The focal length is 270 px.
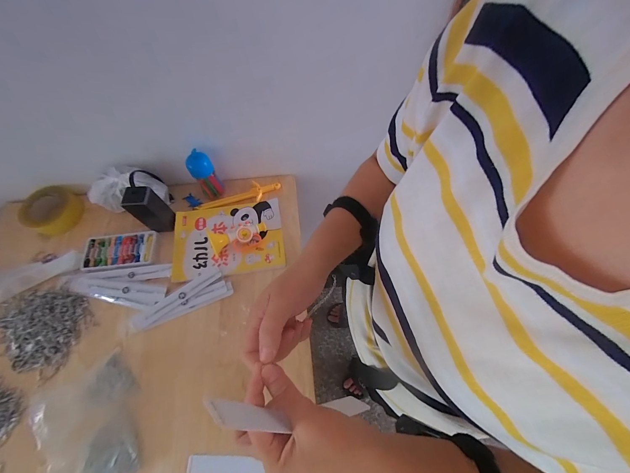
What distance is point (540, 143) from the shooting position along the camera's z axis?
0.163 meters

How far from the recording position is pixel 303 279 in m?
0.275

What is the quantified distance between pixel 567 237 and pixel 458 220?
70 mm

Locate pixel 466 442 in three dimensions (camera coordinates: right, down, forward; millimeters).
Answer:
(152, 206, 271)

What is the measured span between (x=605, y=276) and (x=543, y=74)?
12.1 centimetres

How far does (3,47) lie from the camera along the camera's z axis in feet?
1.507

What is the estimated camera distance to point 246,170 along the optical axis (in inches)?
28.43

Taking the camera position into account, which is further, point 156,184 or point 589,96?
point 156,184

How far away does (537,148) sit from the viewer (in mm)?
164

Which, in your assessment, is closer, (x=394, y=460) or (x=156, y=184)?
(x=394, y=460)

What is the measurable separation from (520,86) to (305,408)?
274 mm

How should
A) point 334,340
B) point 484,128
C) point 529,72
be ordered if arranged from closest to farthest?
point 529,72
point 484,128
point 334,340

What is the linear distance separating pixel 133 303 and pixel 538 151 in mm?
717

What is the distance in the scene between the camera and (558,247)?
0.156 m

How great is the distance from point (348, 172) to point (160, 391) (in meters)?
0.659

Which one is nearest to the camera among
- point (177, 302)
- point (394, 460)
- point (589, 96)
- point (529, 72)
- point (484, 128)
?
point (589, 96)

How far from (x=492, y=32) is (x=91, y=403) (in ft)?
2.462

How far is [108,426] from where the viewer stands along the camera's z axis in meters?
0.485

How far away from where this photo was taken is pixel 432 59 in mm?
217

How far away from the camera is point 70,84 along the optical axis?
53.6 centimetres

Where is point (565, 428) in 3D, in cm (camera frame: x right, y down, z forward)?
(14.6, 11.2, 15.8)

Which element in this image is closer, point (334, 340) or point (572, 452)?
point (572, 452)

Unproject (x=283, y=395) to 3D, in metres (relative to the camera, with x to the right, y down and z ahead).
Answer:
(-0.026, 0.131, 0.224)
